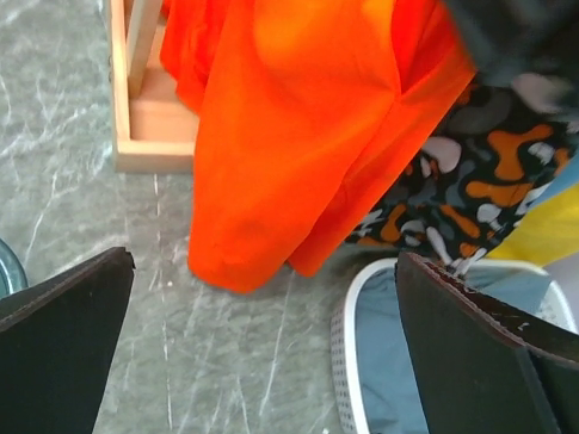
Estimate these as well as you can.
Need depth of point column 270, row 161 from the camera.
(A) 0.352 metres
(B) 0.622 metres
A
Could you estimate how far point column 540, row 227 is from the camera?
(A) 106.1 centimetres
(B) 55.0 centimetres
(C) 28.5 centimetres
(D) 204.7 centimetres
B
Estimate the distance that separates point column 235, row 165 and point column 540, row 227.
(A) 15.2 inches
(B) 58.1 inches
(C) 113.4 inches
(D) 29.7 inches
A
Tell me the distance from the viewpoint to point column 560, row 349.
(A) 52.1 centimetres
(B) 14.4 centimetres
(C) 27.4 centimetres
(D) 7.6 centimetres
D
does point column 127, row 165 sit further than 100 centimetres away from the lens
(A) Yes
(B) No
B
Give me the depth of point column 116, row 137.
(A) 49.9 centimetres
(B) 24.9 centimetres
A
